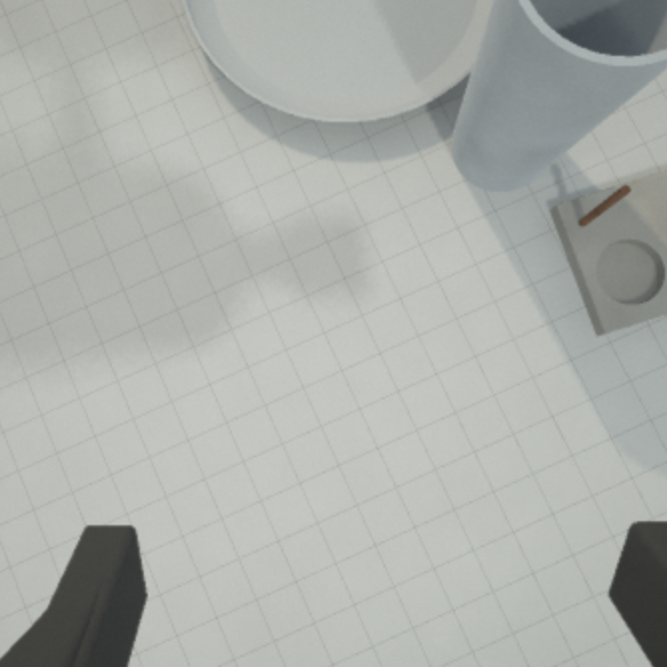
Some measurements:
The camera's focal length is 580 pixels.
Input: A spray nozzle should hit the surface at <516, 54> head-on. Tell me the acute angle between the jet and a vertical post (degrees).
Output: 85°.
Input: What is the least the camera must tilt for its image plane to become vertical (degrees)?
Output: 80°.
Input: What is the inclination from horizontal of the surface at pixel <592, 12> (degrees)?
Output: 85°.
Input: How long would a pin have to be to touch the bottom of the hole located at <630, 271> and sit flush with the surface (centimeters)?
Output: 0.6 centimetres.
